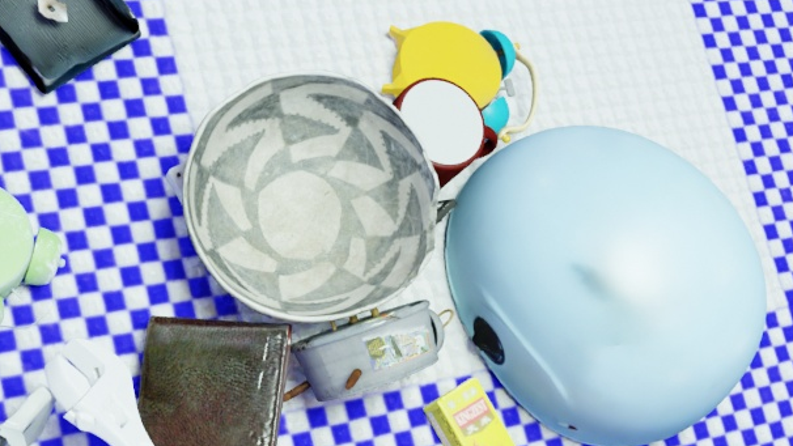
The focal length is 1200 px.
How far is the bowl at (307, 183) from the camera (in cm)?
84.9
